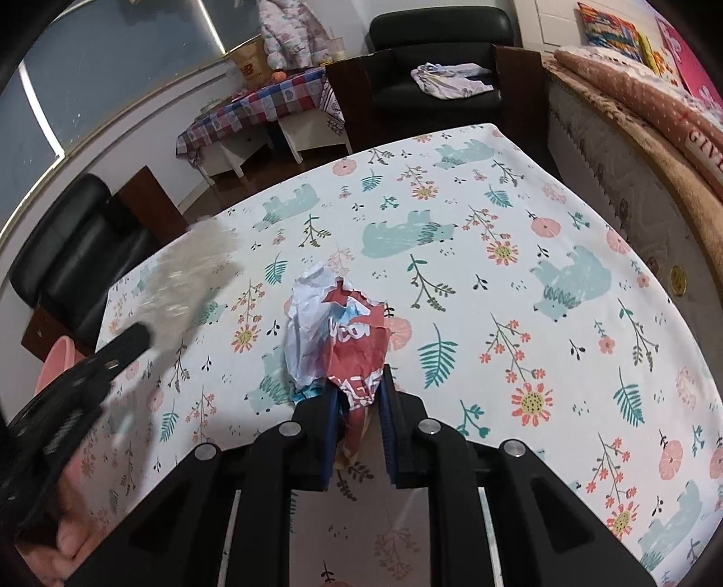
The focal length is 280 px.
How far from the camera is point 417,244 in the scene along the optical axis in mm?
173

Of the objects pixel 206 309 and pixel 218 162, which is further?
pixel 218 162

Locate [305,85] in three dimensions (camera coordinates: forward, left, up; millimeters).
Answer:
(987, 257, 1049)

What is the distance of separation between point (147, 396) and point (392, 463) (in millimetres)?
203

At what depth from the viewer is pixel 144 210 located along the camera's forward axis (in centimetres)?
84.0

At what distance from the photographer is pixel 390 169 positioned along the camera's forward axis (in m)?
0.23

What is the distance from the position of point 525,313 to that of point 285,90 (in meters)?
1.47

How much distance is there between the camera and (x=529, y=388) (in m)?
0.10

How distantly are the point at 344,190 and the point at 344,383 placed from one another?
0.598ft

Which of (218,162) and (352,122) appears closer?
(352,122)

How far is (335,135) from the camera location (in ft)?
4.10

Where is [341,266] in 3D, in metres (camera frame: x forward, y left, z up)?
(0.180, 0.012, 0.026)

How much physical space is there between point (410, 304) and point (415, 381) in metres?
0.04

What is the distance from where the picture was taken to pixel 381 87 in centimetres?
94.7

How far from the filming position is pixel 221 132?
52.05 inches

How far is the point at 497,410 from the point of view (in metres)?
0.10
